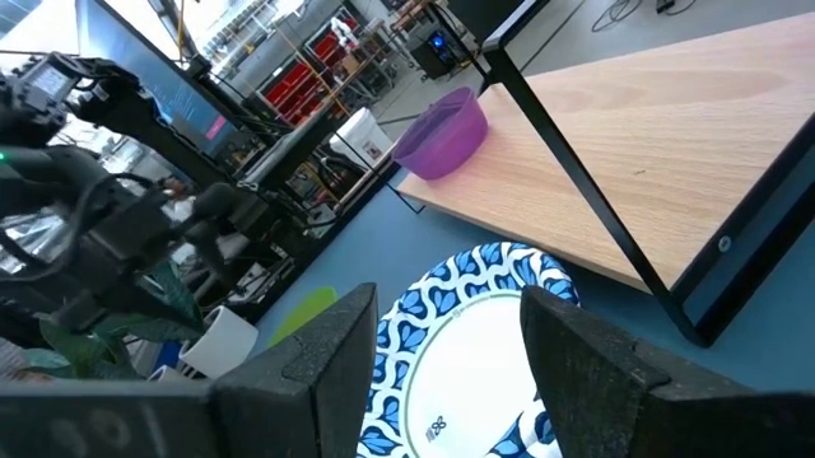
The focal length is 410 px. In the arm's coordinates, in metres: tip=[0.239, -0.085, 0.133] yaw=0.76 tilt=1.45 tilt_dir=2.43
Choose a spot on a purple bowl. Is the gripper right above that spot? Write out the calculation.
Purple bowl: pixel (442, 139)
Where the gripper would land: below the picture
Gap right in the picture ≈ -0.023 m
Gap up in the picture ≈ 0.352 m
Picture right, in the arm's axes = (cos(yaw), sin(yaw)) = (cos(0.76), sin(0.76)) = (0.725, 0.689)
Picture up, in the arm's axes = (-sin(yaw), cos(yaw)) = (-0.689, 0.725)
Move = gap right * picture right + gap up * picture up = -0.023 * (0.725, 0.689) + 0.352 * (-0.689, 0.725) = (-0.259, 0.239) m
Target = tip + move = (0.239, -0.085) + (-0.259, 0.239) = (-0.020, 0.154) m
Length of the move = sqrt((-0.259)^2 + 0.239^2) = 0.352 m
Lined up (within 0.02 m)? 0.352 >= 0.02, so no
